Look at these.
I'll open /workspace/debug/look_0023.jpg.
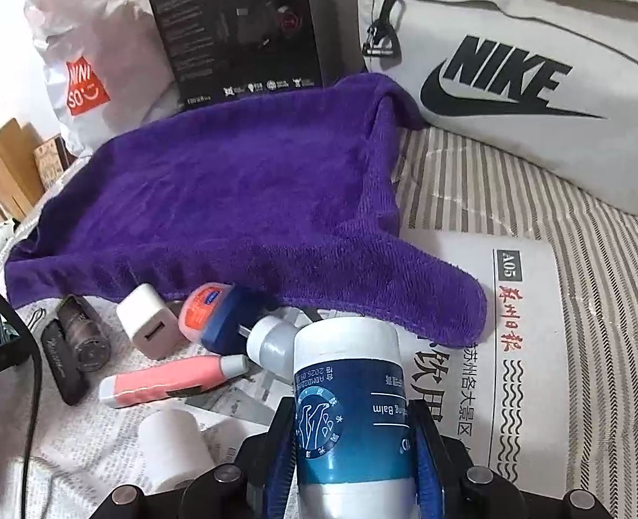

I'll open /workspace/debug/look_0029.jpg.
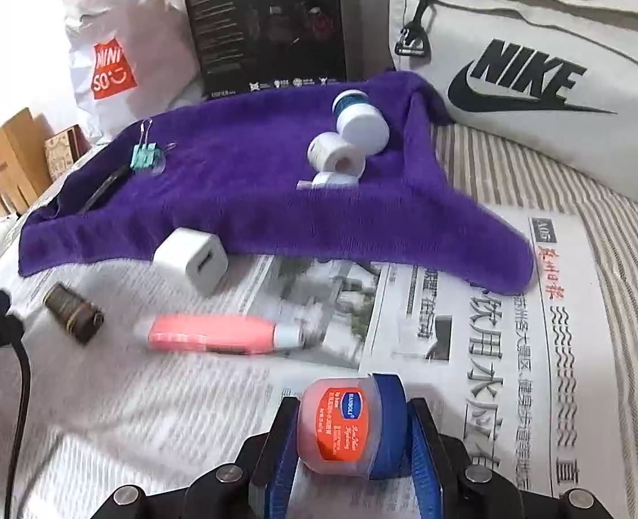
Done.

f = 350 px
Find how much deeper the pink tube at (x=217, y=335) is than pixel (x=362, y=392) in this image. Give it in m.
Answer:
Looks like 0.040 meters.
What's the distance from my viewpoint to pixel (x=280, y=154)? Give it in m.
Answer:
Around 0.278 meters.
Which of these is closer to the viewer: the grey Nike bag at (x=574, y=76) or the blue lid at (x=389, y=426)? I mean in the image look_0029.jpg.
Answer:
That would be the blue lid.
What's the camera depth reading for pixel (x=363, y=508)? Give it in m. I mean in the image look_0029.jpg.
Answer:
That's 0.091 meters.
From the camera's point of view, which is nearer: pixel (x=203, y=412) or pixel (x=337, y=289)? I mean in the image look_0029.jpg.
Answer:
Going with pixel (x=203, y=412).
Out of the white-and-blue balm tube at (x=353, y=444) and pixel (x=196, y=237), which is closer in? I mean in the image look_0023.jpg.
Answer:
It looks like the white-and-blue balm tube at (x=353, y=444) is nearer.
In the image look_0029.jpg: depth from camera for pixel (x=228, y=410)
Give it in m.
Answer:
Depth: 0.128 meters.
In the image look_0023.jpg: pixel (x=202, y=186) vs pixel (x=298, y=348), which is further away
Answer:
Looks like pixel (x=202, y=186).
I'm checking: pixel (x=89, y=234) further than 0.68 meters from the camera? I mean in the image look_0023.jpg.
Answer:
No.
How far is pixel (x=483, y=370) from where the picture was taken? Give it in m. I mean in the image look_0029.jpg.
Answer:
That's 0.122 meters.
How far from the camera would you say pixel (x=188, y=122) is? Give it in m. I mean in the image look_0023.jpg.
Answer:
Roughly 0.334 meters.
